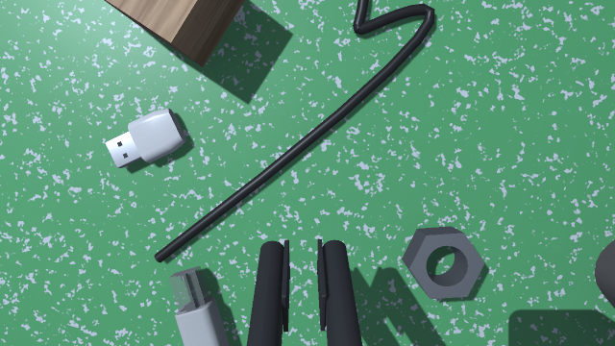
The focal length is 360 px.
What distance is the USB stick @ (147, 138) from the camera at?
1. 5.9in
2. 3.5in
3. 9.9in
1

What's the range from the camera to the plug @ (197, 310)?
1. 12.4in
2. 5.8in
2

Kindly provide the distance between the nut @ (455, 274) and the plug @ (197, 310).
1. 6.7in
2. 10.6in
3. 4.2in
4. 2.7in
3

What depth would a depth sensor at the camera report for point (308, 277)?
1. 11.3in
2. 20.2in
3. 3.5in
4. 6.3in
4

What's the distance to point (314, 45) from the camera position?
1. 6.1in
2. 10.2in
1

